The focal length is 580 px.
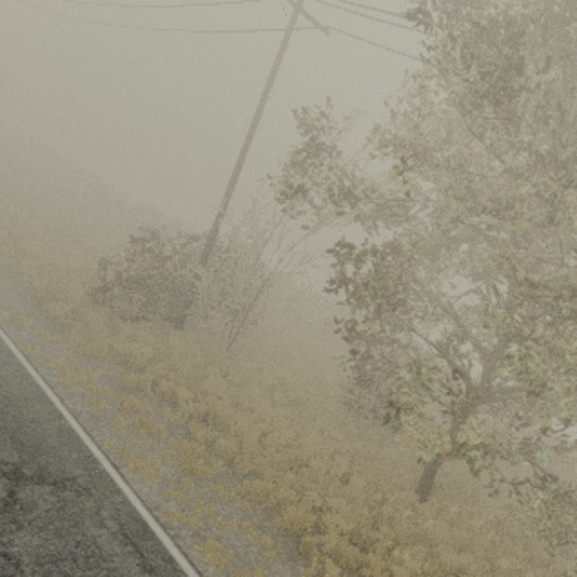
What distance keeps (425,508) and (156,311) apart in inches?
490

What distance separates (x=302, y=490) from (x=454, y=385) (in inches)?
194

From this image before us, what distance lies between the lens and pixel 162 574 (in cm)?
927

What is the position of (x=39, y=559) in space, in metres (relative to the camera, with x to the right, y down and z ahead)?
(-3.51, 3.97, 8.86)

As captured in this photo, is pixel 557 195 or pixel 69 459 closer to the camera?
pixel 557 195

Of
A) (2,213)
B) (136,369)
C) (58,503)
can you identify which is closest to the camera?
(58,503)

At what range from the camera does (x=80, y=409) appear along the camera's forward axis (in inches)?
565

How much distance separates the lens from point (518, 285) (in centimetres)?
1032

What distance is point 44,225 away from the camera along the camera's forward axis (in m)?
31.8

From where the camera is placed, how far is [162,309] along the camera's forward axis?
72.7 ft

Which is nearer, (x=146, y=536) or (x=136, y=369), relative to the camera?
(x=146, y=536)

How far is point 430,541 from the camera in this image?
12638 millimetres

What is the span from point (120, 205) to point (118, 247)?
26.2 feet

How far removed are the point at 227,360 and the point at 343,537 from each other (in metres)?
9.59

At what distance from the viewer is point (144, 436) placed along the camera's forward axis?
13860 millimetres

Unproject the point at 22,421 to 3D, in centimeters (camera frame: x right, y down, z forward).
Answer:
(-517, 278, 1267)

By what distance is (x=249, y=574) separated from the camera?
9.93 m

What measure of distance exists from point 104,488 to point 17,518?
1.72m

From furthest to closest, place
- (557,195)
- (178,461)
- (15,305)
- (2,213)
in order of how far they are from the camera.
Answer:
(2,213), (15,305), (178,461), (557,195)

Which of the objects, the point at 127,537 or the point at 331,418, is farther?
the point at 331,418

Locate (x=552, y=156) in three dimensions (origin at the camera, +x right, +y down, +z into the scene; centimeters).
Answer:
(449, -222, 945)
